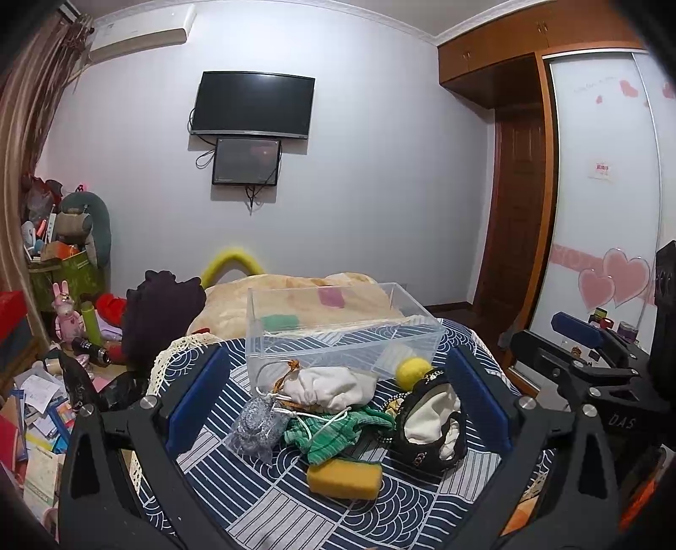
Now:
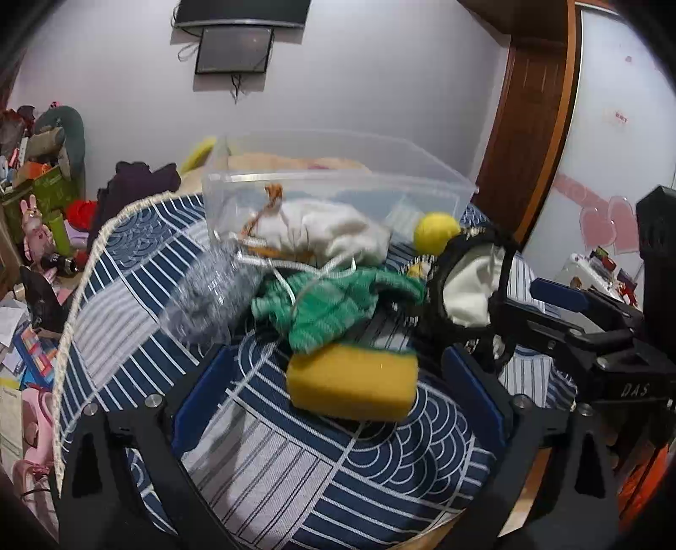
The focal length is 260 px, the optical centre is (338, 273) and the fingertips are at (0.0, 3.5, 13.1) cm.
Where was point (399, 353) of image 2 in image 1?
[372, 463]
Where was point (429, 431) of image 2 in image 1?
[398, 506]
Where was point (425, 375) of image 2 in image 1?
[398, 472]
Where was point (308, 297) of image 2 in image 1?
[318, 435]
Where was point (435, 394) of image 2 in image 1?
[404, 483]
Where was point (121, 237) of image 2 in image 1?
[176, 371]
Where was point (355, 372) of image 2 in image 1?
[345, 474]
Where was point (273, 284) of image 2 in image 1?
[296, 422]
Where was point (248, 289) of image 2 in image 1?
[281, 425]
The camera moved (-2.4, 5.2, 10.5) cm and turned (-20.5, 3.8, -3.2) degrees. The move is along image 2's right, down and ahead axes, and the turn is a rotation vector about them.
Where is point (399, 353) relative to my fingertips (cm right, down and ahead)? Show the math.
Match in image 1: (372, 463)
Lens distortion: large, but it mostly cancels out here
With the camera's turn undone = (372, 463) rotated by (20.5, -3.8, 3.2) degrees = (344, 346)
Disparity in x = 344 − 399 = -55 px
Pixels from centre = 344 − 338 = 6 px
Depth = (focal length × move right − pixels from centre × move ahead) ÷ disparity = (260 × (-2.4) − 6 × 10.5) ÷ (-55) = (-624 − 63) ÷ (-55) = -687 ÷ (-55) = 12.5 cm
Right of the camera ≈ 3.1 cm
Down from the camera ≈ 4.0 cm
From the fingertips = (right, down, depth) − fingertips = (3.1, 4.0, 12.5) − (0.0, 3.5, 13.1) = (3.1, 0.5, -0.6) cm
Between the fingers? maybe
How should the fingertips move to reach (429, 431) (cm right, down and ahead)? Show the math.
Match in image 1: (398, 506)
Lens distortion: large, but it mostly cancels out here
With the camera's turn undone = (398, 506) rotated by (20.5, -3.8, 3.2) degrees = (362, 375)
Disparity in x = 362 − 429 = -67 px
Pixels from centre = 362 − 338 = 24 px
Depth = (focal length × move right − pixels from centre × move ahead) ÷ disparity = (260 × (-2.4) − 24 × 10.5) ÷ (-67) = (-624 − 252) ÷ (-67) = -876 ÷ (-67) = 13.1 cm
Right of the camera ≈ 5.5 cm
Down from the camera ≈ 9.7 cm
From the fingertips = (right, down, depth) − fingertips = (5.5, 9.7, 13.1) − (0.0, 3.5, 13.1) = (5.5, 6.2, 0.0) cm
Between the fingers? no
